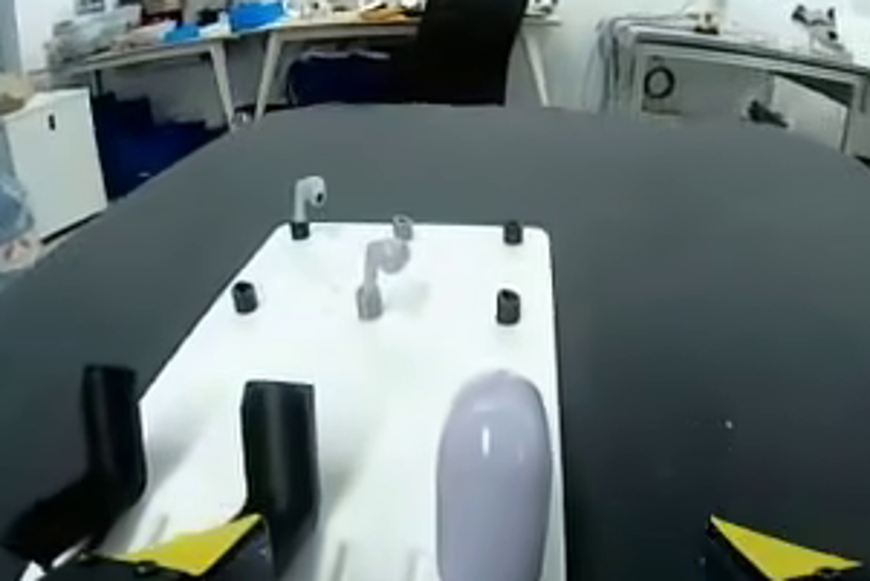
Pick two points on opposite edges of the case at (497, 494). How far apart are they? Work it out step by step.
Actual size ~ 2.3 cm
Endpoints: (435, 494), (550, 494)
Apparent size = 550 - 435 = 115 px
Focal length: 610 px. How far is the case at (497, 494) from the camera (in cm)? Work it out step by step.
Depth = focal length * actual size / apparent size = 610 * 2.3 / 115 = 12.2 cm
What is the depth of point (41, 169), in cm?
205.2
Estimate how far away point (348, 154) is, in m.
0.507
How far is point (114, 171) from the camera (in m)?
2.531
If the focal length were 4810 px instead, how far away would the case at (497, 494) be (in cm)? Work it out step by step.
Depth = focal length * actual size / apparent size = 4810 * 2.3 / 115 = 96.2 cm
